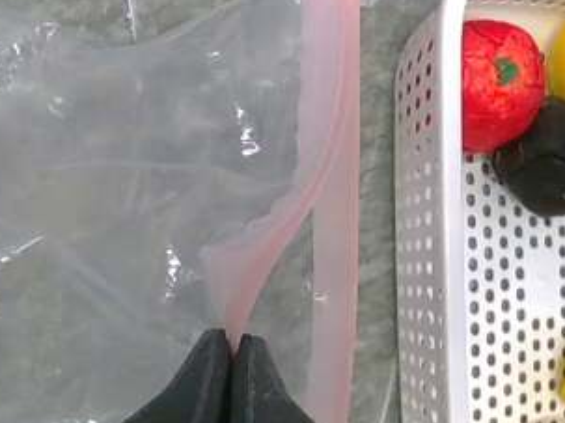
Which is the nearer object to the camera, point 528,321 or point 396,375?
point 396,375

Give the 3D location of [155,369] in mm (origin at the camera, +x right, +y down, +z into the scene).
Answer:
(-60, 75, 340)

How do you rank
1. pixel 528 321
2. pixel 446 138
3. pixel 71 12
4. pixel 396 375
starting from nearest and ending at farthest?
1. pixel 446 138
2. pixel 71 12
3. pixel 396 375
4. pixel 528 321

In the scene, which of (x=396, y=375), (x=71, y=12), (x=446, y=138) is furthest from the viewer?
(x=396, y=375)

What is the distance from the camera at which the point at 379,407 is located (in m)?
0.383

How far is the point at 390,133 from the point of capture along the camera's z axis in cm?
39.8

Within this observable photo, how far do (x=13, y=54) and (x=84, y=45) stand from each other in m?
0.032

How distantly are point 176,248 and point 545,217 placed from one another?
0.653ft

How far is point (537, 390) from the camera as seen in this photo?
41.7 cm

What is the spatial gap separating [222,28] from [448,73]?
0.389 ft

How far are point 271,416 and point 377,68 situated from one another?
1.060 feet

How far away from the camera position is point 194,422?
0.310 ft

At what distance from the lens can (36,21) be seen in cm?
33.3

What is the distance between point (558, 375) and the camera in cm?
42.0

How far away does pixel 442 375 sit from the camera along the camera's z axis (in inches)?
12.27

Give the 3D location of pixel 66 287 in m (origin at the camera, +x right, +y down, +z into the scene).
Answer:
(-0.098, 0.035, 0.328)

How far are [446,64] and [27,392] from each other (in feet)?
0.757

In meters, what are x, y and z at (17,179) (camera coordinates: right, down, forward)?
(-0.118, -0.014, 0.324)

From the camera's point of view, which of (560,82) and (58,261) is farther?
(560,82)

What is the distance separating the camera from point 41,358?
1.054 feet

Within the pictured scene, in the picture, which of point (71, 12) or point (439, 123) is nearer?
point (439, 123)

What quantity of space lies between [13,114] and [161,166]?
0.070m

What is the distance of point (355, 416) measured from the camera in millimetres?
379
